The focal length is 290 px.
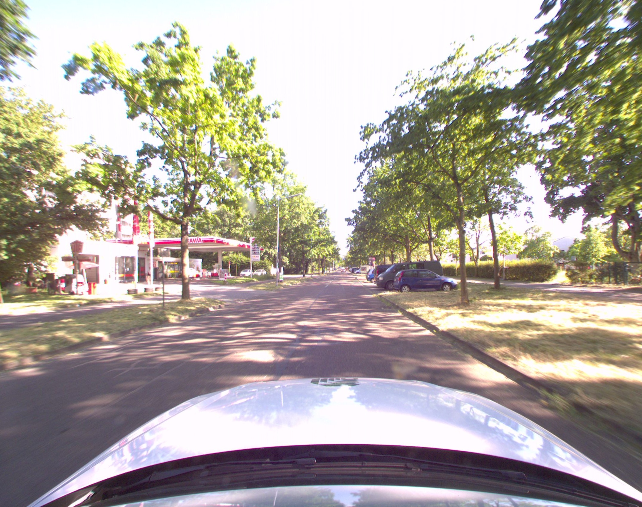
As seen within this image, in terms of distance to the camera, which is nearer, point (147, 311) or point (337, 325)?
point (337, 325)

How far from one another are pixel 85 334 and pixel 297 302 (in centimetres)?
799

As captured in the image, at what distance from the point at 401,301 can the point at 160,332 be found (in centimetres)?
882

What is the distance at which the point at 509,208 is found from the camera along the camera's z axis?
15.3m

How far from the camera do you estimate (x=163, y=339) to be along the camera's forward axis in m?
7.27

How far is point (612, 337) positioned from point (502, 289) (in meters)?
11.5

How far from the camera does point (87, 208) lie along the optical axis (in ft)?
59.0

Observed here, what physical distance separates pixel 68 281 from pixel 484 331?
25024 millimetres

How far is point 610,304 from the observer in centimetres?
969

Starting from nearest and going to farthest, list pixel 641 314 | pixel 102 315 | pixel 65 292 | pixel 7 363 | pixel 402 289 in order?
pixel 7 363, pixel 641 314, pixel 102 315, pixel 402 289, pixel 65 292

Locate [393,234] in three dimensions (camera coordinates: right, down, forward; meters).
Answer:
(10.74, -2.77, 42.55)

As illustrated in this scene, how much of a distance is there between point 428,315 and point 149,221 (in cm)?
1998

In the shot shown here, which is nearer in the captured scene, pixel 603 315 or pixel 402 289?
pixel 603 315

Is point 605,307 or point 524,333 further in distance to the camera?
point 605,307

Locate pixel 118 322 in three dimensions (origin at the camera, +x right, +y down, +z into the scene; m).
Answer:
(-6.33, 2.14, 9.24)

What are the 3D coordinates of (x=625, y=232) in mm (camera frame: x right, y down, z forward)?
(20899, -1435, 19296)

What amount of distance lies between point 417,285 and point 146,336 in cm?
1386

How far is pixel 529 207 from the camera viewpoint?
1740 cm

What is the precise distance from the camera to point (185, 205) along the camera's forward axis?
1460 centimetres

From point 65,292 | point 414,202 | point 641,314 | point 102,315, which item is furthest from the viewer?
point 65,292

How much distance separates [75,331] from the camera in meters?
7.80

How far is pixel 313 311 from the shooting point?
10794mm

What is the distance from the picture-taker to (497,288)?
16.1 meters
